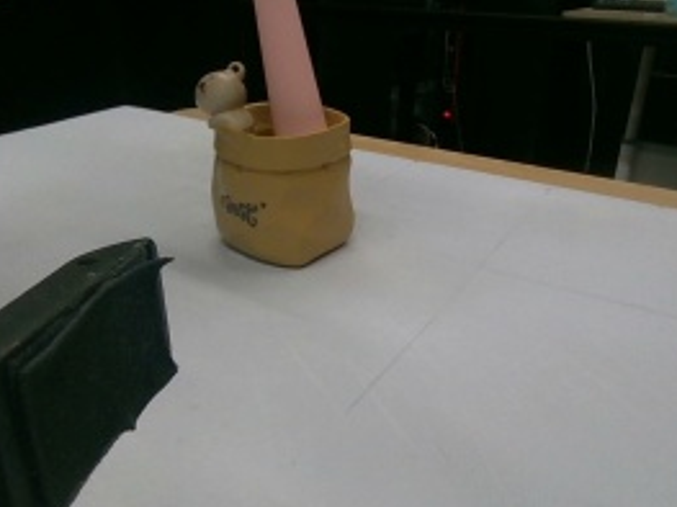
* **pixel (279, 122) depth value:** 0.3 metres.
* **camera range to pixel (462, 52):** 1.9 metres.
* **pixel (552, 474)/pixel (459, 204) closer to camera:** Pixel (552, 474).
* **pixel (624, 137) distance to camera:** 1.5 metres.
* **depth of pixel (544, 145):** 1.7 metres.
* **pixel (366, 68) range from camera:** 1.7 metres.
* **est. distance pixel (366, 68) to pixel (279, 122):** 1.5 metres.
